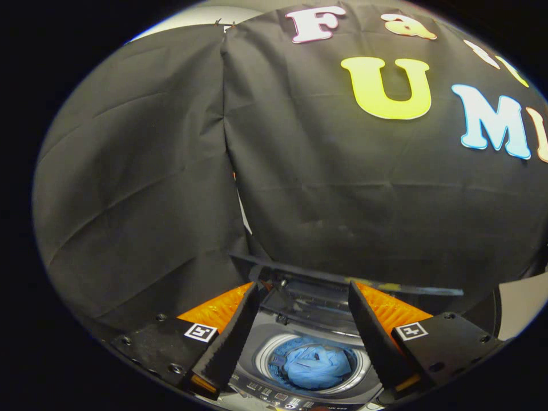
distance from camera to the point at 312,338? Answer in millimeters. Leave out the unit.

331

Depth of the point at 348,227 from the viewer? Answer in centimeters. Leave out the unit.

68.7

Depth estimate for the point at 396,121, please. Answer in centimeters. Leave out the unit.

47.0

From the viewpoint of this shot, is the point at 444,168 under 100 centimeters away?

Yep

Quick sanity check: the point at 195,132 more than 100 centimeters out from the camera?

Nope

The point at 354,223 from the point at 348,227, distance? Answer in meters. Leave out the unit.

0.032

